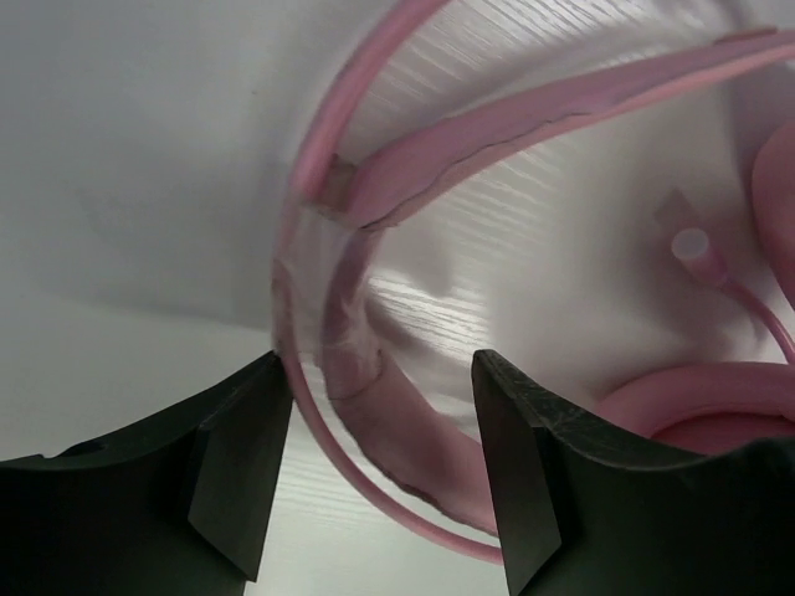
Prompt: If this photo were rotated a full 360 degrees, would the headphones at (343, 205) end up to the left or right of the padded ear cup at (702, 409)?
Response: Left.

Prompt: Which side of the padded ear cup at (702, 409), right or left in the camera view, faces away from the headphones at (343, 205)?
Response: Right.

